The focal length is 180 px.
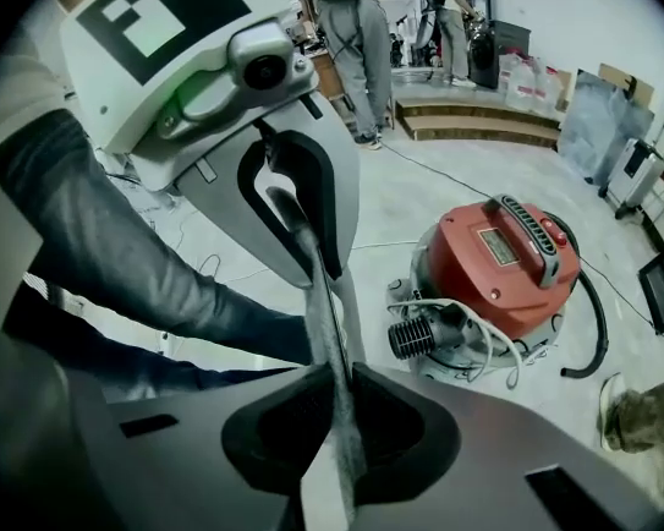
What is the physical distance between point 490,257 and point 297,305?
684mm

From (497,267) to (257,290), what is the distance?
0.868 meters

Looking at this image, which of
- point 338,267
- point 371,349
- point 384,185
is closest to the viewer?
point 338,267

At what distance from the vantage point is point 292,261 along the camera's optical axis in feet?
0.357

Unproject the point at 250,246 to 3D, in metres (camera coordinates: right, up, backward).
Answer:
(-0.046, 0.011, -0.099)

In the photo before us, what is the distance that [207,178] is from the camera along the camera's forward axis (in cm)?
8.4

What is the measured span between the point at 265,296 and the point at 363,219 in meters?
0.595

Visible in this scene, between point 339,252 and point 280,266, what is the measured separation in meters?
0.038

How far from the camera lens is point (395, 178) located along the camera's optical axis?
101.0cm

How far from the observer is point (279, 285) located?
2.681 ft

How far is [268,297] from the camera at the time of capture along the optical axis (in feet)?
2.623

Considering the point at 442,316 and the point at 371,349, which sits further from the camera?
the point at 371,349

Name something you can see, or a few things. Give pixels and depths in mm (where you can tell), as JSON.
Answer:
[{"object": "black hose", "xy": [602, 329]}, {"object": "black ribbed fitting", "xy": [412, 338], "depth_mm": 208}]

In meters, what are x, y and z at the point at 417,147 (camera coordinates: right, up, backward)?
(0.621, 0.888, -1.155)

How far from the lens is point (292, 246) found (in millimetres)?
111

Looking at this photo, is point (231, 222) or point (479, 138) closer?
point (231, 222)

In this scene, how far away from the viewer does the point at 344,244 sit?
11.8 cm

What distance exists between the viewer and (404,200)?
89.4 cm
